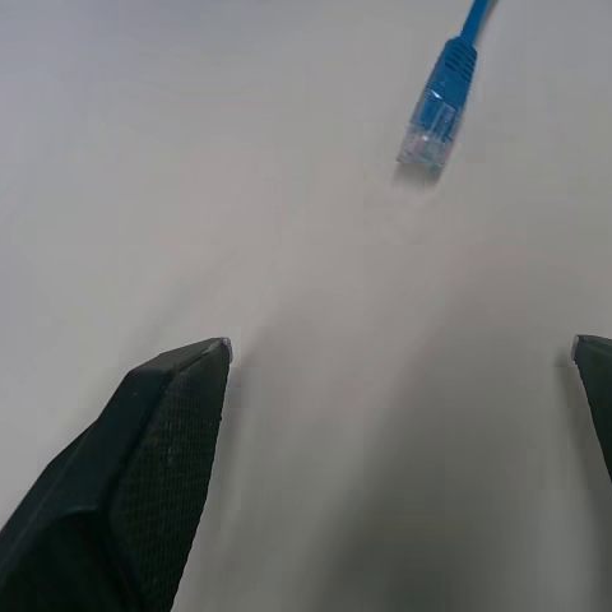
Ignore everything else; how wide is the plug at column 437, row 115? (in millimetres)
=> About 12 mm.
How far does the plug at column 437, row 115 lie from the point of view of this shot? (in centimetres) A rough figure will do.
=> About 13 cm.
